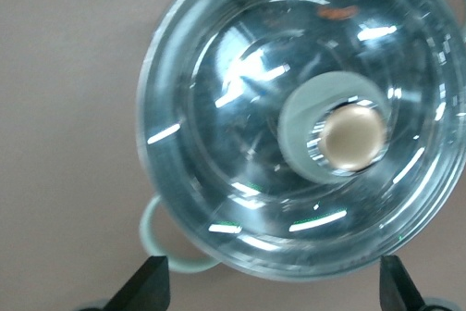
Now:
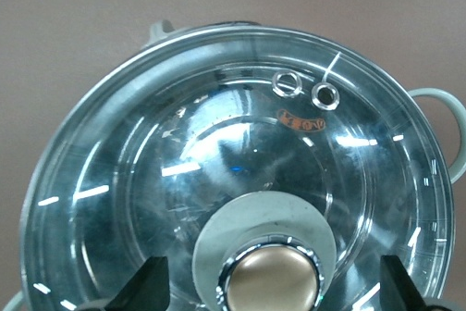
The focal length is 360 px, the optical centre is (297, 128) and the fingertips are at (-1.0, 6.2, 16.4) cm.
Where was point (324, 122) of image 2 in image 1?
[356, 8]
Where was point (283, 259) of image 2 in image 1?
[353, 114]
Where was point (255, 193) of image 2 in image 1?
[316, 77]
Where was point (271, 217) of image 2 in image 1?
[334, 91]
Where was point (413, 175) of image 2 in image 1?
[433, 40]
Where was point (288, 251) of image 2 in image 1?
[356, 108]
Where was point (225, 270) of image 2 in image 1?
[312, 137]
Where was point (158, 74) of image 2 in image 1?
[205, 5]
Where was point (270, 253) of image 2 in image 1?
[343, 112]
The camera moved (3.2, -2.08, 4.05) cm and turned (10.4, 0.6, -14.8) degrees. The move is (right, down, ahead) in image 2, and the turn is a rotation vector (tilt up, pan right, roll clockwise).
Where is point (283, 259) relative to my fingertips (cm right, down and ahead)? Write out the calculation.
Match in image 1: (353, 114)
Lens distortion: small
With the camera's turn undone = (353, 114) rotated by (-10.4, -0.6, 14.8) degrees = (343, 193)
Disparity in y = 193 - 259 = -66 px
Pixels from centre = 193 - 128 = 65 px
Depth = (focal length · move down - pixels from centre · move ahead) / disparity = (360 · (-2.08) - 65 · 4.05) / (-66) = (-748.8 - 263.25) / (-66) = -1012.05 / (-66) = 15.3 cm
Right of the camera = (x - centre x) · depth / focal length = (283 - 297) · 15.3 / 360 = -0.6 cm
Down from the camera = (y - centre y) · depth / focal length = (259 - 128) · 15.3 / 360 = 5.6 cm
From the fingertips = (right, down, depth) - fingertips = (-0.6, 5.6, 15.3) - (-1.0, 6.2, 16.4) = (0.4, -0.6, -1.1) cm
If I closed now, would that point be between the fingertips? yes
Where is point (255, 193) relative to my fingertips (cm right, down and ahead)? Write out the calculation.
Match in image 1: (316, 77)
Lens distortion: small
With the camera's turn undone = (316, 77) rotated by (-10.4, -0.6, 14.8) degrees = (316, 148)
Disparity in x = 316 - 255 = 61 px
Pixels from centre = 316 - 297 = 19 px
Depth = (focal length · move right - pixels from centre · move ahead) / disparity = (360 · 3.2 - 19 · 4.05) / 61 = (1152 - 76.95) / 61 = 1075.05 / 61 = 17.6 cm
Right of the camera = (x - centre x) · depth / focal length = (255 - 297) · 17.6 / 360 = -2.1 cm
Down from the camera = (y - centre y) · depth / focal length = (193 - 128) · 17.6 / 360 = 3.2 cm
From the fingertips = (right, down, depth) - fingertips = (-2.1, 3.2, 17.6) - (-1.0, 6.2, 16.4) = (-1.1, -3.0, 1.2) cm
If I closed now, would that point be between the fingertips? no
